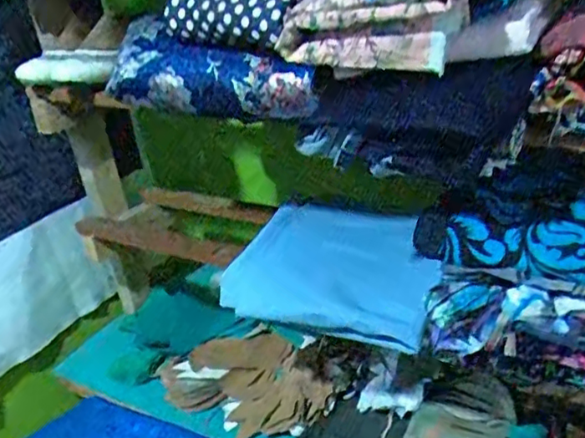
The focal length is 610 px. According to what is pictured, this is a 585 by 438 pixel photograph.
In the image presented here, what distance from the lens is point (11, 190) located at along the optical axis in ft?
3.326

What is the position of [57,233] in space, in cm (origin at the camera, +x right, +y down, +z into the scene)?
(-44.1, 2.7, 113.9)

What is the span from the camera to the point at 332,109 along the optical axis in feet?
2.119

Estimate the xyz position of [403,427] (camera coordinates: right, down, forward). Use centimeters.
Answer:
(15.4, 28.9, 84.3)

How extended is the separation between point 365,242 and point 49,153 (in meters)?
0.574

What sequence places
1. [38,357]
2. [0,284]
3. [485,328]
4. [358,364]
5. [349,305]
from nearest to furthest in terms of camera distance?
[485,328]
[349,305]
[358,364]
[0,284]
[38,357]

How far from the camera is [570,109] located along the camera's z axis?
0.527 m

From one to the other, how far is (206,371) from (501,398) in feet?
1.535

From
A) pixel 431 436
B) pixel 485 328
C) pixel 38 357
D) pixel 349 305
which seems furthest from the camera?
pixel 38 357

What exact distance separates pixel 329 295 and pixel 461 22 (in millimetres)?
348

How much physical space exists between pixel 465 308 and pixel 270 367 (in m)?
0.497

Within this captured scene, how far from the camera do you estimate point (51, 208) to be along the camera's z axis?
1.068 metres

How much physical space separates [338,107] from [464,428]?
1.531 ft

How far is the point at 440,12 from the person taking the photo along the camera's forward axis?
1.675 feet

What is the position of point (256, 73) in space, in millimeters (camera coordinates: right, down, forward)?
(-40, -161, 671)

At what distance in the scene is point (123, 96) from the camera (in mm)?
773

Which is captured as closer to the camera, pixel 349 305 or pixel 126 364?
pixel 349 305

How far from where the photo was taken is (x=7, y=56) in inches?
37.17

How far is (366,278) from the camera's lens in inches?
29.40

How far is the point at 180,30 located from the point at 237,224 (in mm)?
458

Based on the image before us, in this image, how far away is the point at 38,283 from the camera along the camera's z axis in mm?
1116

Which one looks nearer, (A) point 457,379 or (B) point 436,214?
(B) point 436,214
